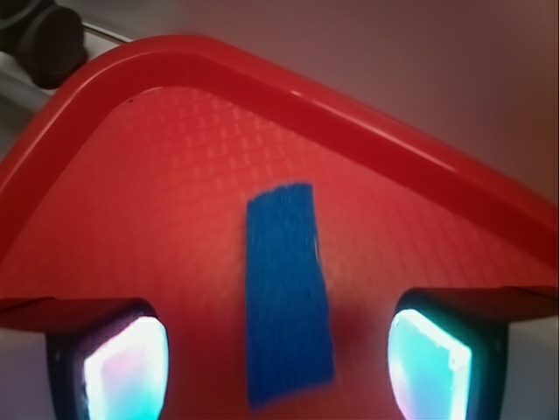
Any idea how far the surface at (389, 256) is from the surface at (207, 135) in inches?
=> Around 4.0 inches
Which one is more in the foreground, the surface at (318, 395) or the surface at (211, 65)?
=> The surface at (318, 395)
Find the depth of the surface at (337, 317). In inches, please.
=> Around 4.6 inches
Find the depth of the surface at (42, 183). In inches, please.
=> Around 4.8 inches
